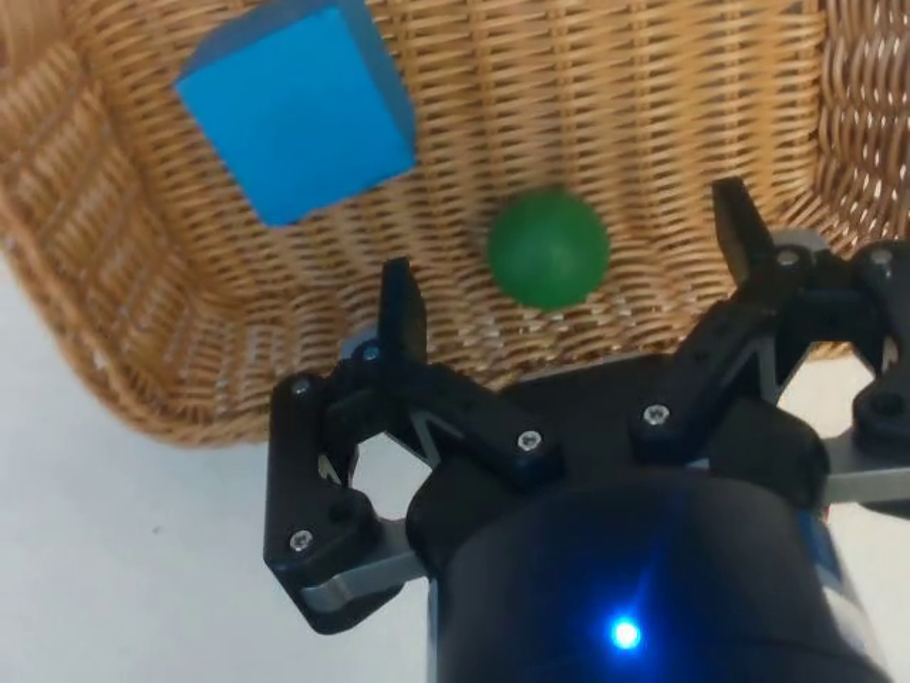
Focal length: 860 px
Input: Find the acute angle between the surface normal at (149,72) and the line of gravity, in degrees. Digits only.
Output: 1
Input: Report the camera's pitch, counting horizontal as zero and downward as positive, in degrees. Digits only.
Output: 51
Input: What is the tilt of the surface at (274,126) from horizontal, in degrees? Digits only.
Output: 0
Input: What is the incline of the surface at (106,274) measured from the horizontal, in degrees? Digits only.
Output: 70
